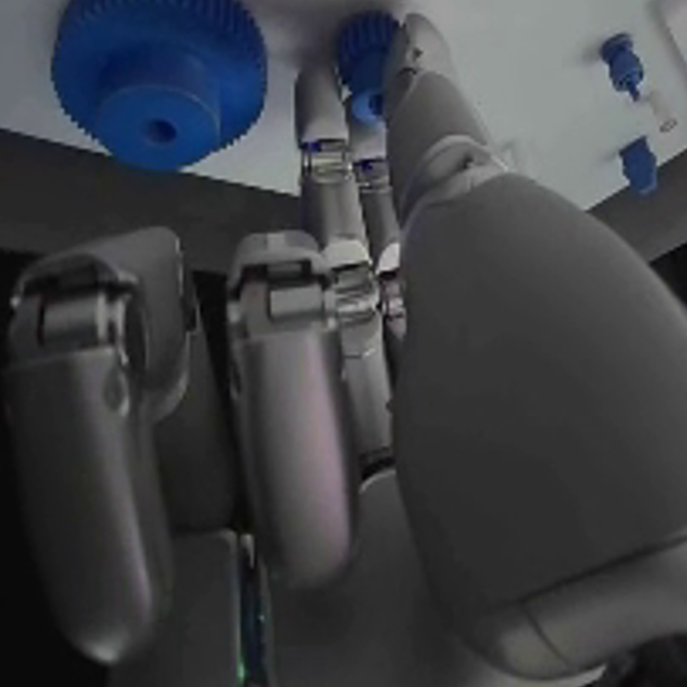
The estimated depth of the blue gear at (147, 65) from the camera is 4.0 inches.
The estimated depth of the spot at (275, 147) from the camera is 6.8 inches.
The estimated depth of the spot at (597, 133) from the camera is 7.8 inches.
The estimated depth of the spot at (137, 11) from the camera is 3.7 inches.
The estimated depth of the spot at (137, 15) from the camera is 3.7 inches.
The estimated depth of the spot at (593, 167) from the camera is 9.2 inches.
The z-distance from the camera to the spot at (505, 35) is 4.9 inches.
